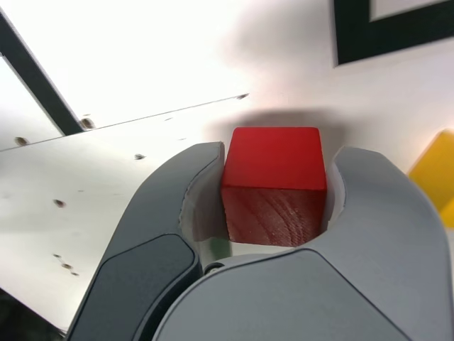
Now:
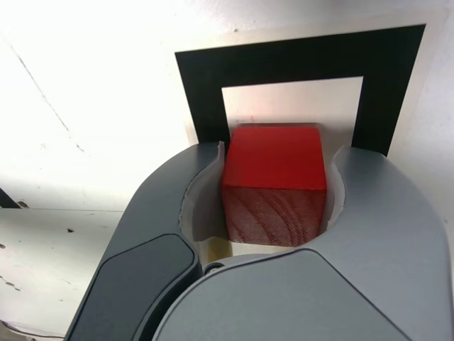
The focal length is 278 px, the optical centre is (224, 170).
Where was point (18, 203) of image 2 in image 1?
[81, 123]
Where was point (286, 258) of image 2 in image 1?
on the gripper
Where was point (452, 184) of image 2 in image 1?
out of view
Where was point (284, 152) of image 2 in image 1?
moved
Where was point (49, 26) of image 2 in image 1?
out of view
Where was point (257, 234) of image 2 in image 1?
moved
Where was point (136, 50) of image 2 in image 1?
out of view
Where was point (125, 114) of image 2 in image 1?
out of view
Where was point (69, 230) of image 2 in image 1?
[138, 157]
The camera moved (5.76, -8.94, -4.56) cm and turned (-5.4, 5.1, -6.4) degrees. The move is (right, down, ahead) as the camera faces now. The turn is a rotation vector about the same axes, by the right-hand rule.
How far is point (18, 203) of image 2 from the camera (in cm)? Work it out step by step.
In image 1: (81, 123)
Lens distortion: small
Corrected for the turn = (81, 123) rotated by (5.4, -5.1, 6.4) degrees = (52, 74)
Parallax in y = 74 - 203 = -129 px
Pixels from centre = 74 - 170 = -96 px
Depth = (focal length × move down - pixels from centre × move ahead) / parallax = (278 × (-8.94) - (-96) × (-4.56)) / (-129) = (-2485.32 - 437.76) / (-129) = -2923.08 / (-129) = 22.7 cm
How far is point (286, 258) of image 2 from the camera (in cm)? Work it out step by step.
In image 1: it moves with the camera, so can't triangulate
Depth by eye ≈ 6.2 cm
